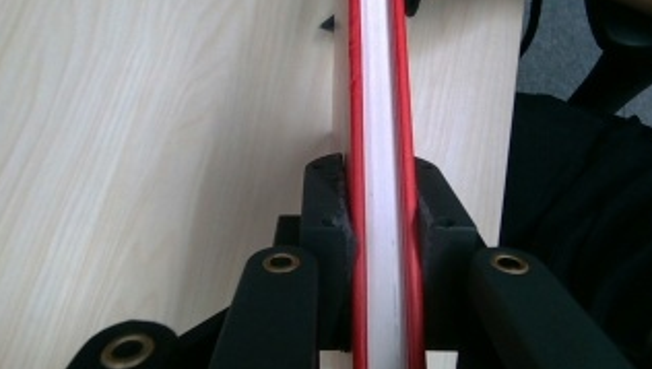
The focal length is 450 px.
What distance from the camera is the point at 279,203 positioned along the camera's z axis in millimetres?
332

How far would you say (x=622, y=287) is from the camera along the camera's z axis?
35.8cm

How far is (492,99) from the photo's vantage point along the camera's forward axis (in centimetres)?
35.7

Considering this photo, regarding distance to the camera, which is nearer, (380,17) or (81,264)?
(380,17)

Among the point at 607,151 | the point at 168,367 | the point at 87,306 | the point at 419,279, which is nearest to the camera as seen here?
the point at 168,367

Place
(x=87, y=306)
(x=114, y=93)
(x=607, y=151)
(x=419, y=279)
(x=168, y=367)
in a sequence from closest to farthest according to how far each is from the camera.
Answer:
(x=168, y=367) → (x=419, y=279) → (x=87, y=306) → (x=114, y=93) → (x=607, y=151)

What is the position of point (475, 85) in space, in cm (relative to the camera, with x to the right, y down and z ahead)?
(12.1, -8.0, 35.8)

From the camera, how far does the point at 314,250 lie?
0.258 feet

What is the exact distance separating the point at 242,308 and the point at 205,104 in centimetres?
30.3

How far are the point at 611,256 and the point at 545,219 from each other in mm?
66

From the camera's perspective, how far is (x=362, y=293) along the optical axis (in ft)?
0.261

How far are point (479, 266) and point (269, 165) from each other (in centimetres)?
27.5

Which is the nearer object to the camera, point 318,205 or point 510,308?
point 510,308

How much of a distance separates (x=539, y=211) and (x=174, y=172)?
335 mm

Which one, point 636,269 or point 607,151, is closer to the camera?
point 636,269

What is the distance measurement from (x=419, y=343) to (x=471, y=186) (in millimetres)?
282

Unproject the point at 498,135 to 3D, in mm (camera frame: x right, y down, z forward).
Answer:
(136, -39, 351)

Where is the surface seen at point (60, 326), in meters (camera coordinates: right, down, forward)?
(-0.178, 0.096, 0.305)

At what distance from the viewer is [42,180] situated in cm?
32.4

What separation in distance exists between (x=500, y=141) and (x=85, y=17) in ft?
1.130

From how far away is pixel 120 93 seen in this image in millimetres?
341

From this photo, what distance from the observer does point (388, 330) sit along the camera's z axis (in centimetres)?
7.8

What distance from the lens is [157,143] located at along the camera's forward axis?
335 millimetres
